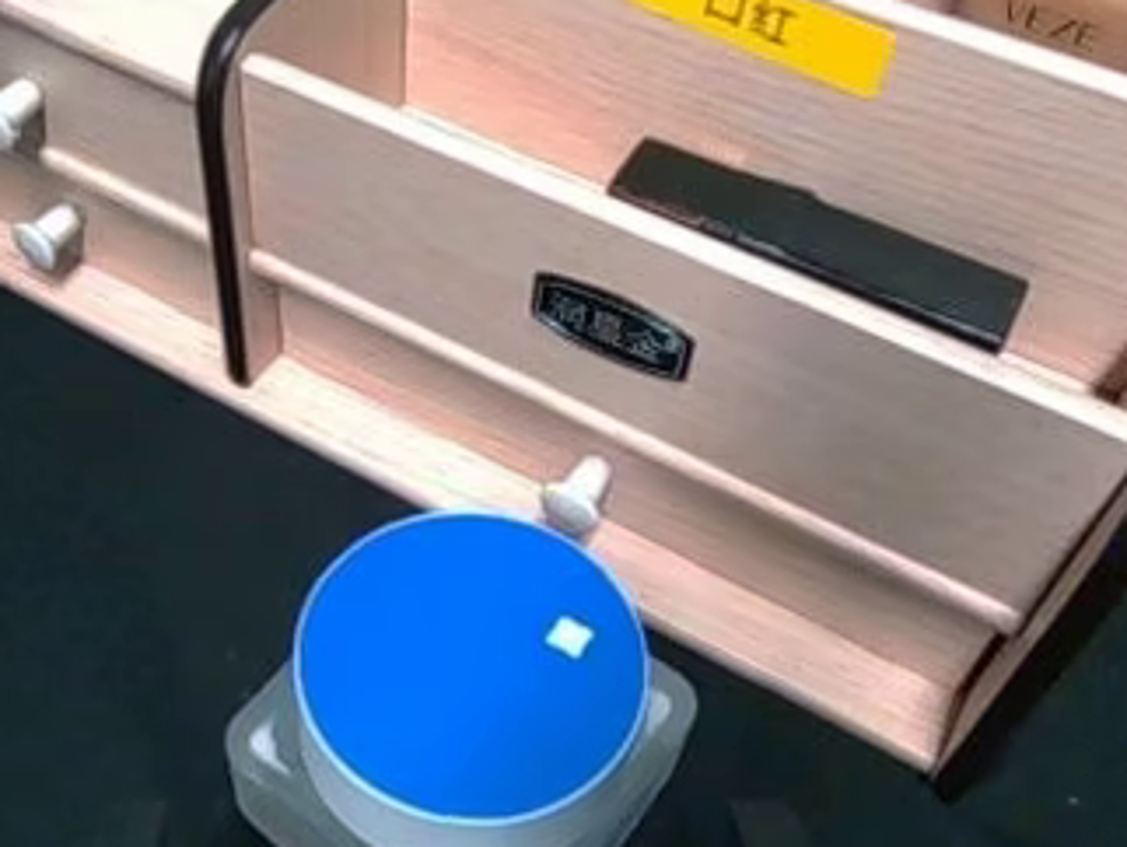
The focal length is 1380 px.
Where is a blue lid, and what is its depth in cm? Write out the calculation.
Location: (474, 656)
Opposite edges: (295, 668), (645, 668)
Size in pixels = 645 - 295 = 350 px
Real size ≈ 5.2 cm
Distance from the camera = focal length * real size / size in pixels = 1380 * 5.2 / 350 = 20.5 cm
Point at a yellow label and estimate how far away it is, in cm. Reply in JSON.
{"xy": [785, 26], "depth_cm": 24.1}
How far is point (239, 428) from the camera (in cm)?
30.3
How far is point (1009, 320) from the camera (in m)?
0.241
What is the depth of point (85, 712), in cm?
26.0
